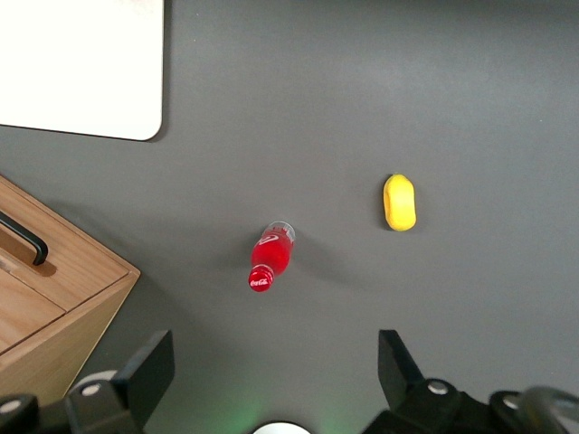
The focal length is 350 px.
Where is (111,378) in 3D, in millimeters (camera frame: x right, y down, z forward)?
(-57, 50, 108)

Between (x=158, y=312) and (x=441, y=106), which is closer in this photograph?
(x=441, y=106)

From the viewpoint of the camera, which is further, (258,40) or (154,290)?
(154,290)

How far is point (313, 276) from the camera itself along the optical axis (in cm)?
58.7

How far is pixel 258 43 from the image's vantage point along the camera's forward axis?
513 millimetres

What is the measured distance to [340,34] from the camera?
502mm

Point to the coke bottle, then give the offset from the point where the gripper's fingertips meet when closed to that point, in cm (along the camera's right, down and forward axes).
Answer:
(272,258), offset (-1.7, -0.2, 28.7)

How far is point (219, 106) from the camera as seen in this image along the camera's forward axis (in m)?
0.54

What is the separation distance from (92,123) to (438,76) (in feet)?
1.77

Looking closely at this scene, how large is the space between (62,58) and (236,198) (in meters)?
0.34

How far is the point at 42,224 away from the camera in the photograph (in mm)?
550

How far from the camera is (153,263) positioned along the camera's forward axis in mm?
604

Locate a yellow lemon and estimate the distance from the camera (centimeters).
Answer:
(398,202), 50.2 centimeters

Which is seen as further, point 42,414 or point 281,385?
point 281,385

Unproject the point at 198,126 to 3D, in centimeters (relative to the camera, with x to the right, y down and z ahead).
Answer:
(-14.9, -14.3, 54.6)

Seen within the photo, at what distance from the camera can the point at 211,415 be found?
665 millimetres

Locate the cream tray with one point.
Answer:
[82,68]

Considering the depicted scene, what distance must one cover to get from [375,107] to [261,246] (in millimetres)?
268

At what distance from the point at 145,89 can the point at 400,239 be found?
46.6 centimetres

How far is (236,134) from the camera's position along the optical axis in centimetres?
54.5
